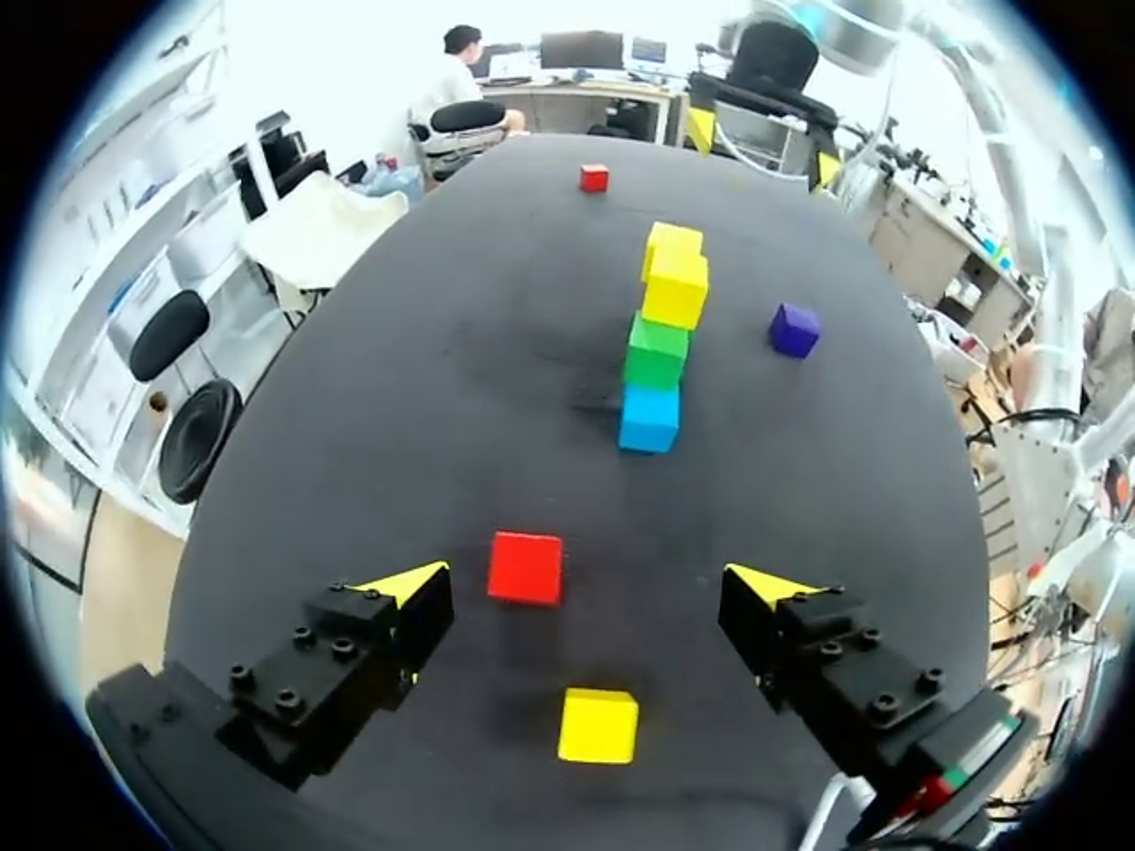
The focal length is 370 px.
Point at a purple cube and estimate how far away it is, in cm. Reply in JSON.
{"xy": [793, 332], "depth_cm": 25.2}
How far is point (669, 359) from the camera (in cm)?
18.6
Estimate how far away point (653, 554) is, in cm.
19.1
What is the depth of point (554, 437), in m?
0.226
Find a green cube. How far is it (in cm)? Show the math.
Pixel: (657, 346)
Edges: (650, 387), (662, 324)
Apparent span = √((662 - 650)² + (387 - 324)²) = 64 px
Real span ≈ 3.5 cm
Depth = focal length · real span / apparent span = 370 · 3.5 / 64 = 20.2 cm
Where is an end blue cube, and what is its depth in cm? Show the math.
Pixel: (651, 412)
Edges: (647, 450), (652, 389)
Apparent span = √((652 - 647)² + (450 - 389)²) = 61 px
Real span ≈ 3.6 cm
Depth = focal length · real span / apparent span = 370 · 3.6 / 61 = 21.8 cm
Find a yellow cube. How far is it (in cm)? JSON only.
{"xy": [600, 718], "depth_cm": 11.9}
